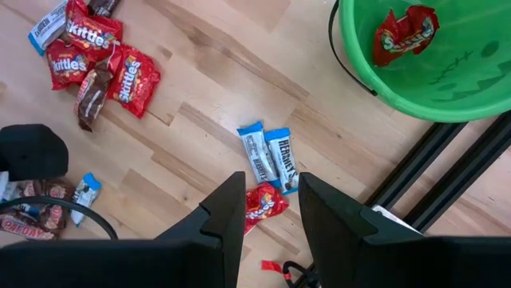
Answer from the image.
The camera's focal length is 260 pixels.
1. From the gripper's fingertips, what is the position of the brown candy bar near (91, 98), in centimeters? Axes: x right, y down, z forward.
(-23.1, -7.8, 23.8)
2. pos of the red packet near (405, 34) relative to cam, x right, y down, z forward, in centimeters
(16.7, -12.0, 28.5)
